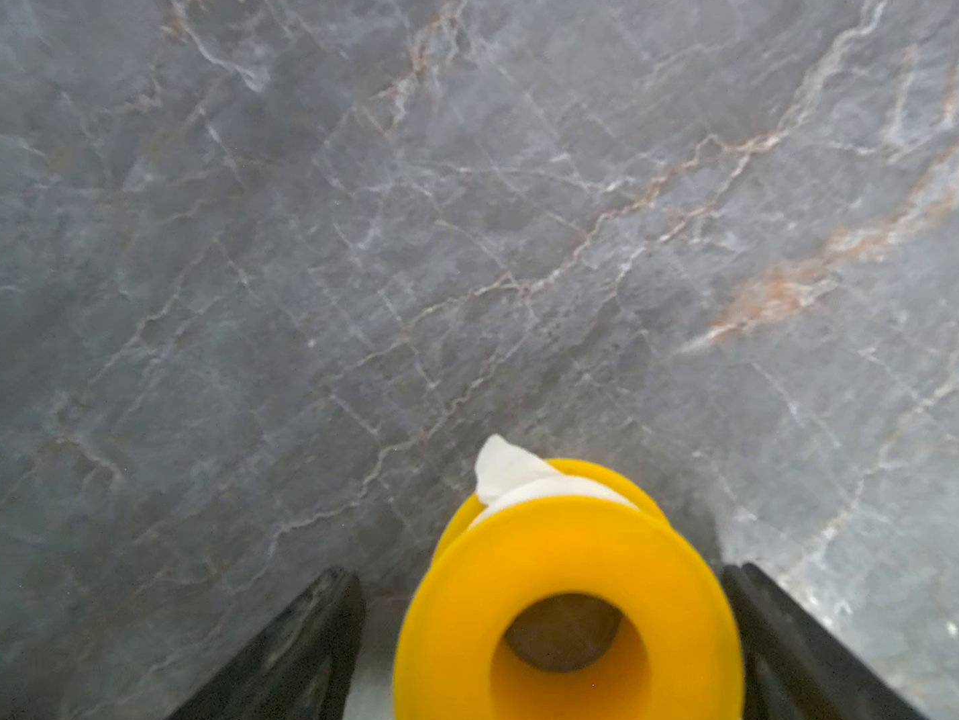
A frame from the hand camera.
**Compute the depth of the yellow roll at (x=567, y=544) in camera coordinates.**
0.076 metres

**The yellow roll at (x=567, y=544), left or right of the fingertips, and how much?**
0.005 metres right

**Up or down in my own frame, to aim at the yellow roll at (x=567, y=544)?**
Up

